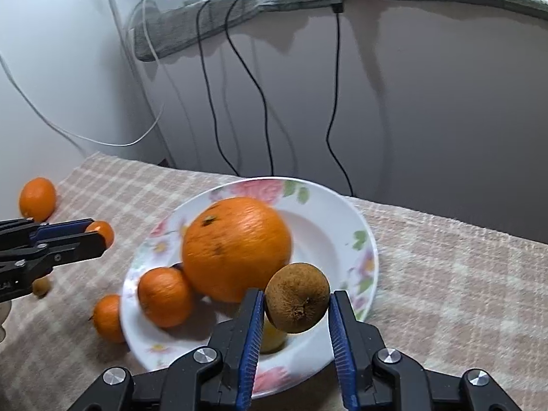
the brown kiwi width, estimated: 2.5cm
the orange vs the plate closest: the plate
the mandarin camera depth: 17.4cm
